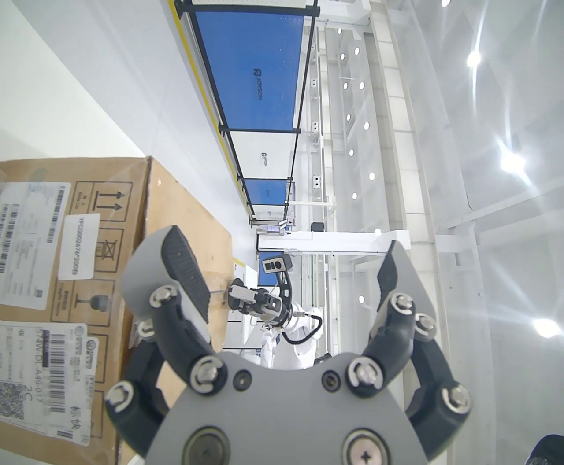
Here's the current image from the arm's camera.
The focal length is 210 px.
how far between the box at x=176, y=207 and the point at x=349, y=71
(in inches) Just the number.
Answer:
386.5
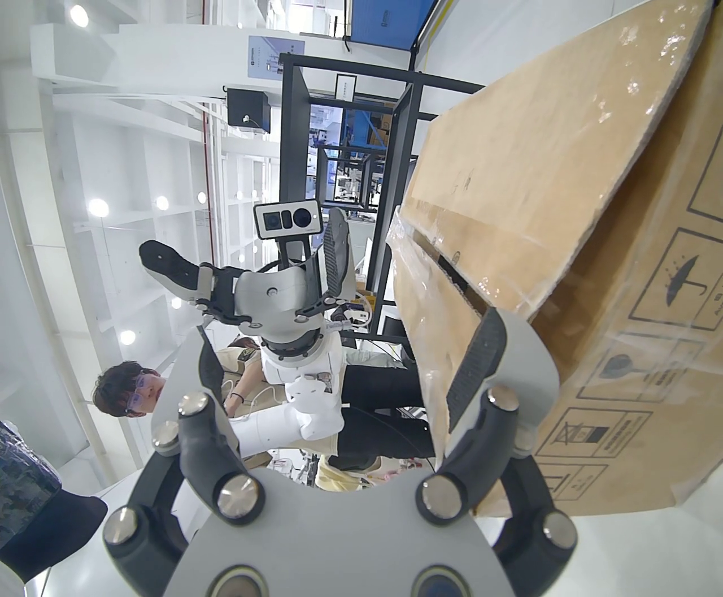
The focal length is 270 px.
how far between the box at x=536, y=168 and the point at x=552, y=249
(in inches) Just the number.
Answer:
1.8
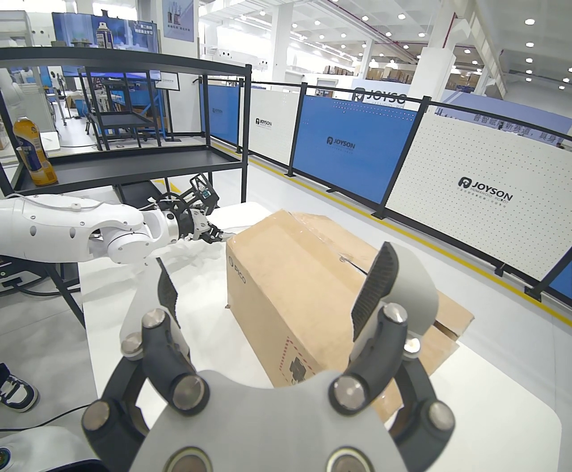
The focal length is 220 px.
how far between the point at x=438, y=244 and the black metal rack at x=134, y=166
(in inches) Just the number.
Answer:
96.8
